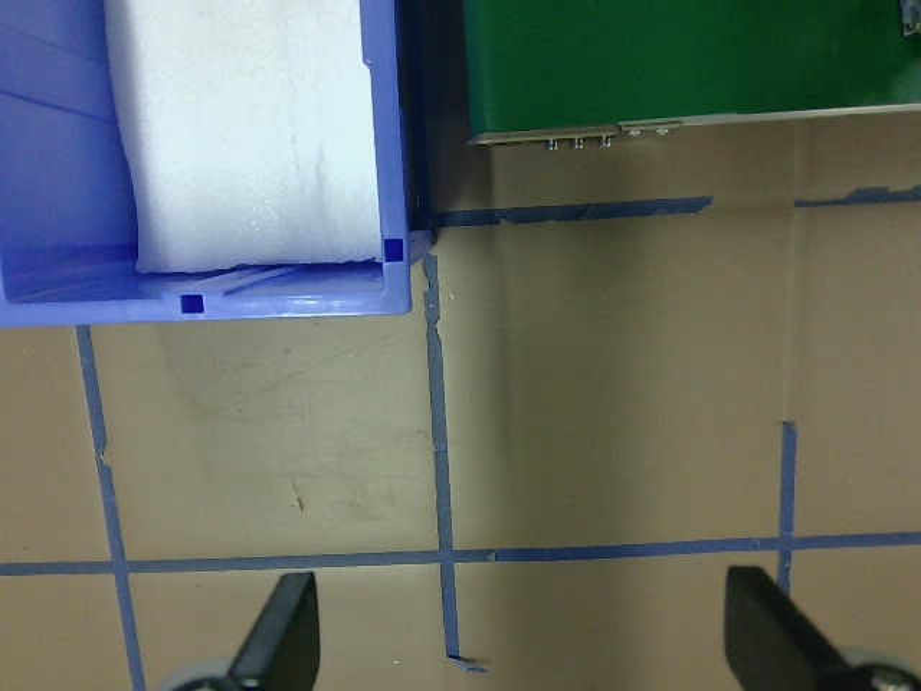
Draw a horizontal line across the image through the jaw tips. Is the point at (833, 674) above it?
No
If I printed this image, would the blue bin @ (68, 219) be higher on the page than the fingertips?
Yes
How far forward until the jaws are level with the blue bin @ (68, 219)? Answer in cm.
20.9 cm
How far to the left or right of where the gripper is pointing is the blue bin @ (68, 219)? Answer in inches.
Left: 8.9 in
